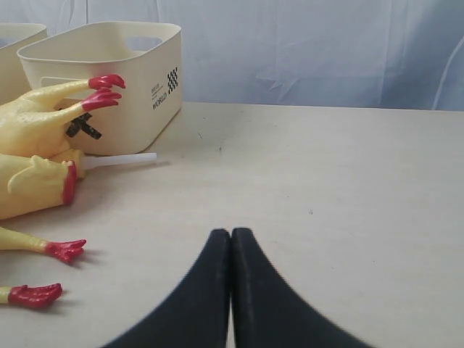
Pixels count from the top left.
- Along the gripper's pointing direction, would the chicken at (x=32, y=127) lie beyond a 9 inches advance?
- yes
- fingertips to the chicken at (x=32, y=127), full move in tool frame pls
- 22.2 centimeters left, 3.8 centimeters down and 30.0 centimeters forward.
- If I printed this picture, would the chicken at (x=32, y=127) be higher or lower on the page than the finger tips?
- Higher.
